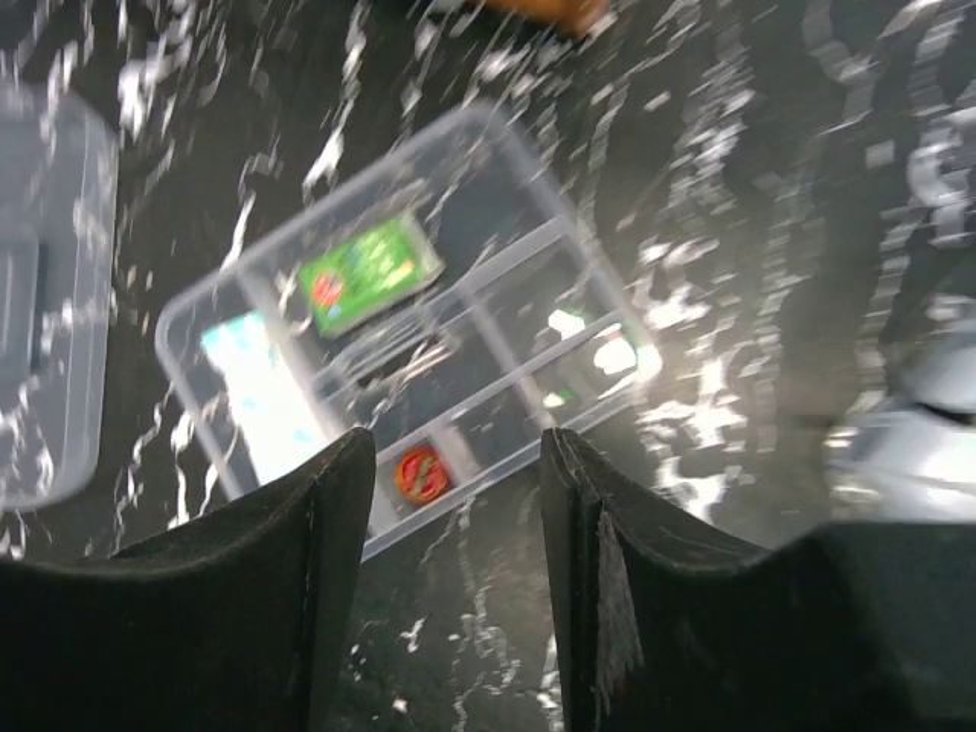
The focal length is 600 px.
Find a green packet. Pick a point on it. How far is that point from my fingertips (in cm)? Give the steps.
Where the fingertips would meet: at (456, 439), depth ≈ 14.9 cm
Green packet: at (366, 272), depth ≈ 28.0 cm
Forward = object depth - fingertip depth = 28.0 - 14.9 = 13.1 cm
Right of the fingertips ≈ -4.9 cm
Down from the fingertips ≈ -6.3 cm
Total distance = √(forward² + right² + down²) = √(13.1² + (-4.9)² + (-6.3)²) = 15.3 cm
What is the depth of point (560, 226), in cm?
28.9
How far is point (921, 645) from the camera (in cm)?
3.0
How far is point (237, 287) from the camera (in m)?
0.316
